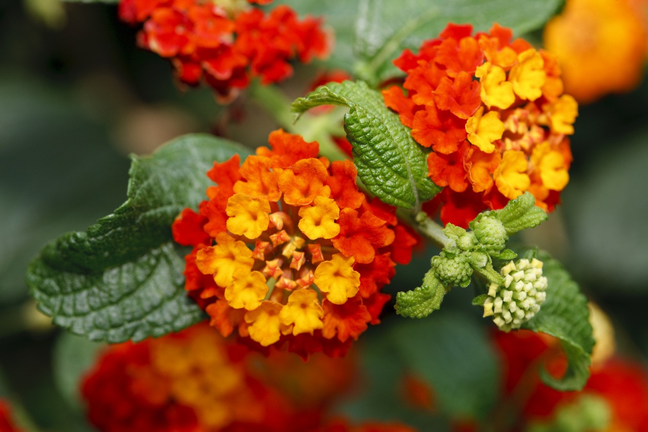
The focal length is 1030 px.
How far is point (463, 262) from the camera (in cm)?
16.7
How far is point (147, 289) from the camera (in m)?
0.186
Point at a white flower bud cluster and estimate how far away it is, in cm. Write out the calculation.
Pixel: (517, 294)
Endpoints: (497, 326), (539, 260)
Apparent size = √((539 - 497)² + (326 - 260)²) = 78 px
Actual size ≈ 1.3 cm
Distance = focal length · actual size / apparent size = 1030 · 1.3 / 78 = 17.2 cm
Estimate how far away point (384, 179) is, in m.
0.172
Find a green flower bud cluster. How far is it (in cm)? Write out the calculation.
Pixel: (472, 251)
Endpoints: (438, 279), (503, 225)
Apparent size = √((503 - 438)² + (279 - 225)²) = 85 px
Actual size ≈ 1.4 cm
Distance = focal length · actual size / apparent size = 1030 · 1.4 / 85 = 17.0 cm
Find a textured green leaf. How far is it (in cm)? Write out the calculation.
Pixel: (130, 251)
Endpoints: (74, 331), (212, 137)
Apparent size = √((212 - 74)² + (331 - 137)²) = 238 px
Actual size ≈ 4.3 cm
Distance = focal length · actual size / apparent size = 1030 · 4.3 / 238 = 18.6 cm
